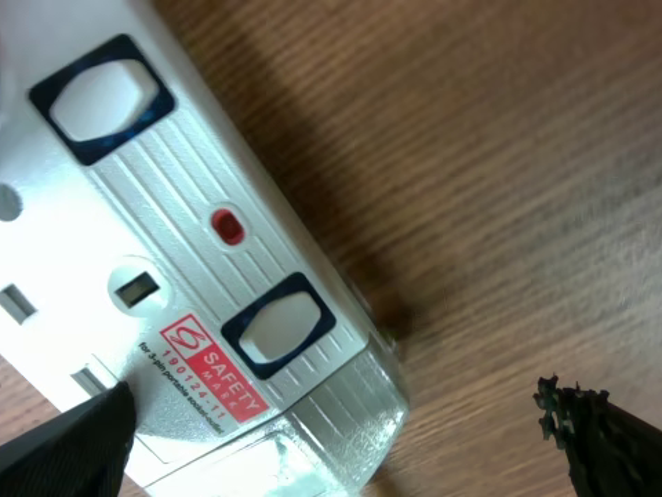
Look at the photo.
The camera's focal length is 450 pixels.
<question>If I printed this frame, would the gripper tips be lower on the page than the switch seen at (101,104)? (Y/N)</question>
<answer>Y.</answer>
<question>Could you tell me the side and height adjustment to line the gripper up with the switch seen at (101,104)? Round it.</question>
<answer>The lateral and vertical move bringing the gripper in line with the switch seen at (101,104) is 4 centimetres to the left and 6 centimetres up.</answer>
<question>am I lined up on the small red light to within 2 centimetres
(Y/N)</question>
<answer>N</answer>
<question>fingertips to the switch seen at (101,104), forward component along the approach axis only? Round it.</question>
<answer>Measured along the approach axis, the fingertips are short of the switch seen at (101,104) by 1 centimetre.</answer>
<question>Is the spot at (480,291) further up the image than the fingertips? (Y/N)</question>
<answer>Y.</answer>
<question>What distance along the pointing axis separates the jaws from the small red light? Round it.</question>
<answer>The remaining forward travel before the fingers are even with the small red light is 1 centimetre.</answer>
